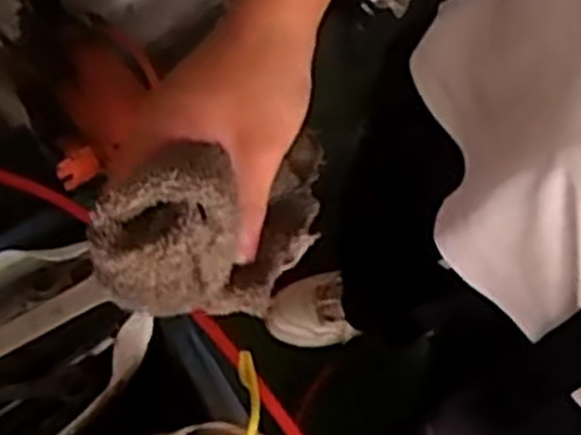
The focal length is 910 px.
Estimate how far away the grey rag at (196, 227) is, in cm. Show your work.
Opposite edges: (88, 226), (314, 226)
Actual size ≈ 10.4 cm
Apparent size = 314 - 88 = 226 px
Depth = focal length × actual size / apparent size = 910 × 10.4 / 226 = 41.9 cm
